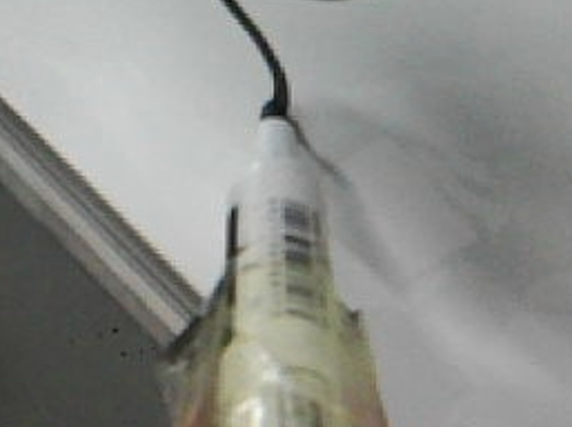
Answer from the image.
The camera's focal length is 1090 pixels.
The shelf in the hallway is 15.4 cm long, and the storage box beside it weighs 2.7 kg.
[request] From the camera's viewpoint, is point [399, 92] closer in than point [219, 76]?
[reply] Yes
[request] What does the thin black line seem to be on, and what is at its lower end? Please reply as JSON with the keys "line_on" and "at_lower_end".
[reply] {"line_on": "pale, smooth surface", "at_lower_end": "dark tip of the white pen-like object"}
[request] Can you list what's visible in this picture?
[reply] White marker-like object, yellowish gripper fingers, black line, pale surface, metallic-looking edge strip
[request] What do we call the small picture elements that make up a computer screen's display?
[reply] Pixels
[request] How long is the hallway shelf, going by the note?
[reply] The hallway shelf is 15.4 cm long.
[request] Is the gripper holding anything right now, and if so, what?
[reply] Yes, it's holding a white, pen-shaped object with a dark tip and dark printing on its side.
